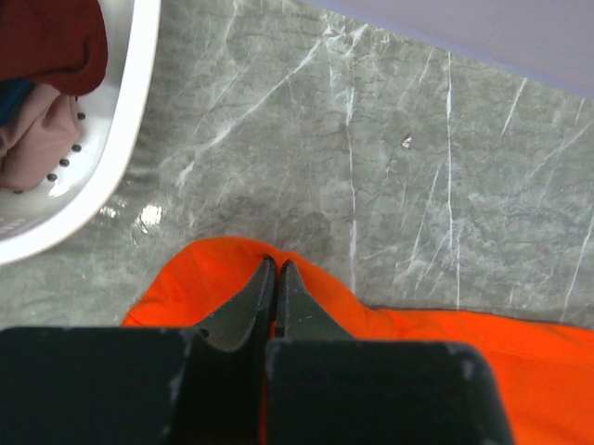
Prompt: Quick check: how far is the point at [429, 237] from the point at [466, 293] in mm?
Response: Approximately 67 mm.

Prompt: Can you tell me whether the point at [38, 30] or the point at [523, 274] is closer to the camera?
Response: The point at [38, 30] is the nearer one.

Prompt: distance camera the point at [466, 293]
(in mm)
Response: About 338 mm.

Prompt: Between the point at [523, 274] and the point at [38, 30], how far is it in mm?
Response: About 422 mm, straight-line.

